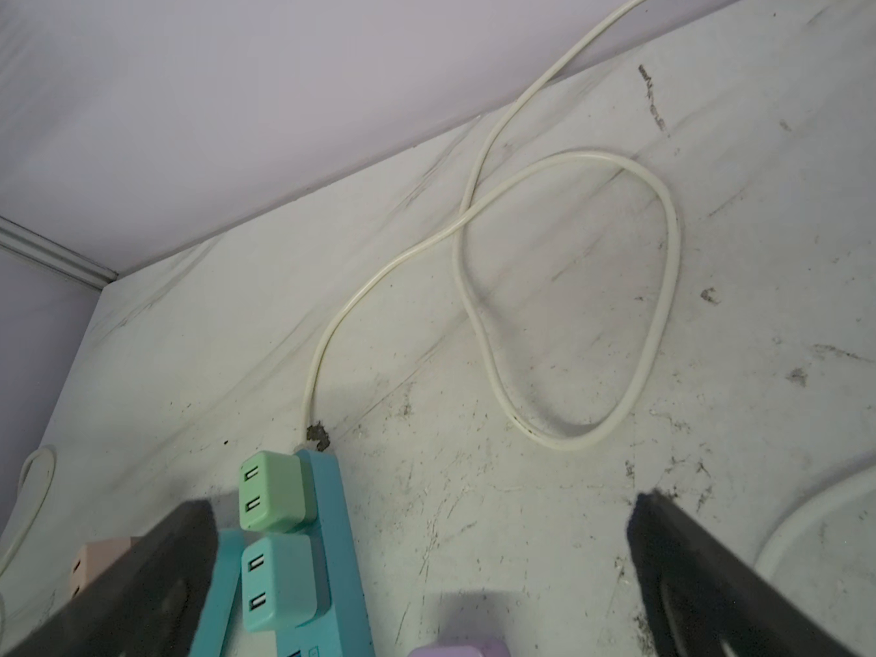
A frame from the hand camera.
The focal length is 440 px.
> If we cropped this photo down to only its right half, would the blue socket block at (223, 596) still be in it?
no
> Suppose the picture were reflected as in a mirror. Where would the gripper sit relative to the blue power strip at (331, 643), right or left?
left
